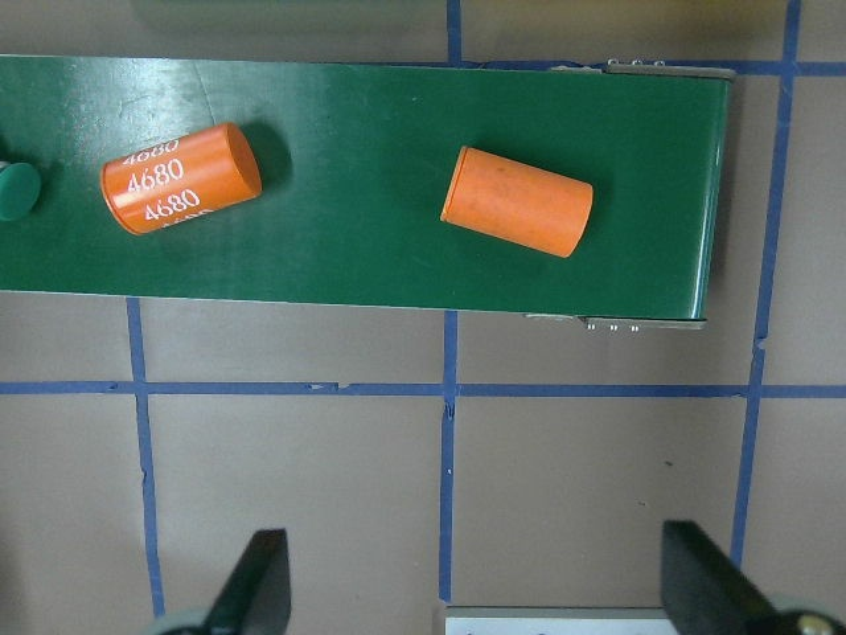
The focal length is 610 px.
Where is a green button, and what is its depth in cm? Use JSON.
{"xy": [19, 177], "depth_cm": 38.2}
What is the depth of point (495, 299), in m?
0.398
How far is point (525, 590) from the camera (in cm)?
51.5
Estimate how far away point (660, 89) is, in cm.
37.4
